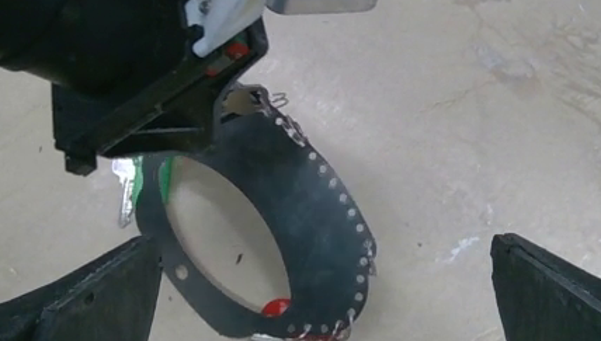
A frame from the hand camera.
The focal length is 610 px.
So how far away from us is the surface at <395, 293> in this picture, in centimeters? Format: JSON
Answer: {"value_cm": 36.4}
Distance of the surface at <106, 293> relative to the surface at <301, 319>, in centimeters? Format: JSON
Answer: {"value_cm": 23.9}
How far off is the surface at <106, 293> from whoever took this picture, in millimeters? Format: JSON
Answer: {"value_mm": 118}
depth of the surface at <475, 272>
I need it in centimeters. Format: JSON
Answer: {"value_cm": 36.5}
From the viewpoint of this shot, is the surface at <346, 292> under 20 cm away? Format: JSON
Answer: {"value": false}
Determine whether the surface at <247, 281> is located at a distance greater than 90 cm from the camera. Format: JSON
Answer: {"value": false}
